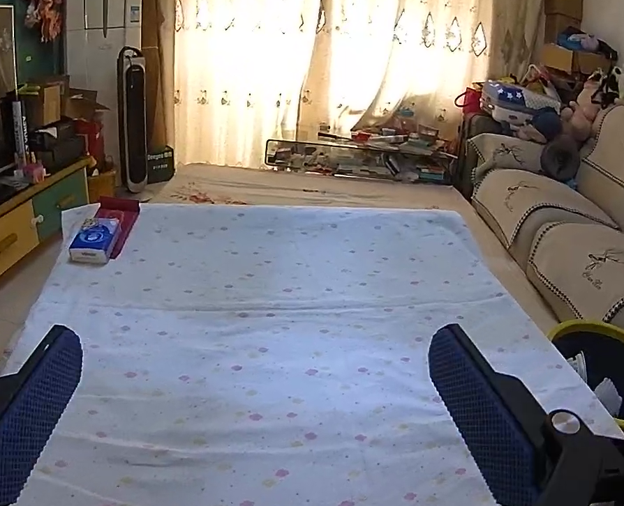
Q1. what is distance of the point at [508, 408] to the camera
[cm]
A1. around 7.8cm

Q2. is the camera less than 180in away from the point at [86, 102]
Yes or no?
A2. yes

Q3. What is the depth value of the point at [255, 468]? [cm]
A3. around 29.4cm

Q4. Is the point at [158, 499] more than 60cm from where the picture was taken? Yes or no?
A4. no

